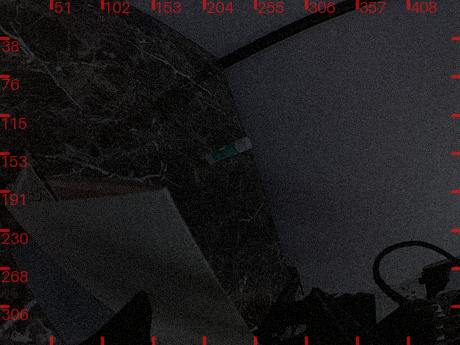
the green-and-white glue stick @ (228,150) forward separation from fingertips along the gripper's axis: 36.6 centimeters
